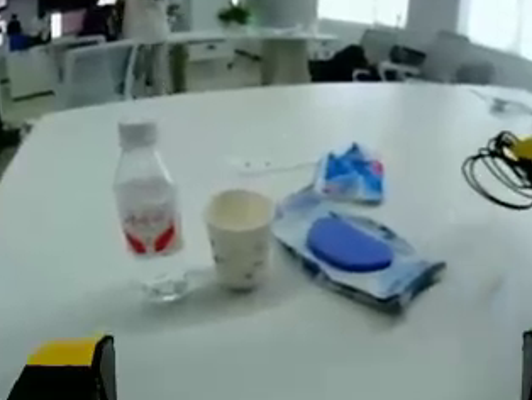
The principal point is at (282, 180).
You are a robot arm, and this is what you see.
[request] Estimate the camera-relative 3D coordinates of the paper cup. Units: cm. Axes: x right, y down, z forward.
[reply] -5.6, 4.7, 31.0
